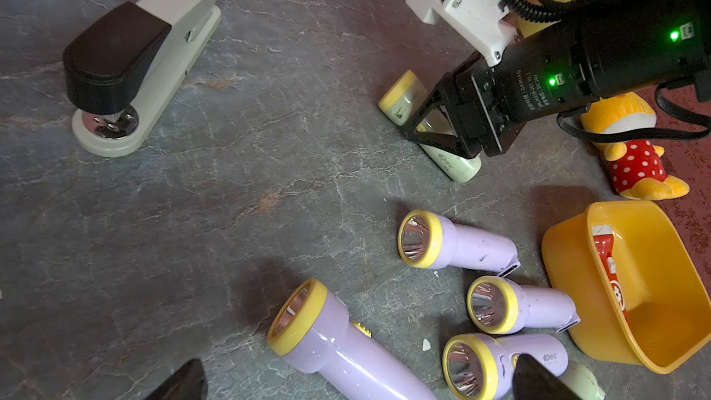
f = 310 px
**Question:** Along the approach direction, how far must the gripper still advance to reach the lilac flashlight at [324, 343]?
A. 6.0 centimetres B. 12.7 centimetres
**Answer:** A

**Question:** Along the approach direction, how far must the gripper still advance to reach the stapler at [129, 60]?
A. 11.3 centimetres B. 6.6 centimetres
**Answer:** A

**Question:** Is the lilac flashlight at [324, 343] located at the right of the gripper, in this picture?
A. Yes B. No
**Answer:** B

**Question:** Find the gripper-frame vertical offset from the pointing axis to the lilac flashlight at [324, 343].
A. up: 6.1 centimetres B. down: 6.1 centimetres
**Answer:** B

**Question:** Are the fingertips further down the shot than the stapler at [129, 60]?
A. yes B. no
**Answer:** A

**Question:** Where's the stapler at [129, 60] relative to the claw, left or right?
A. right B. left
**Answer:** B

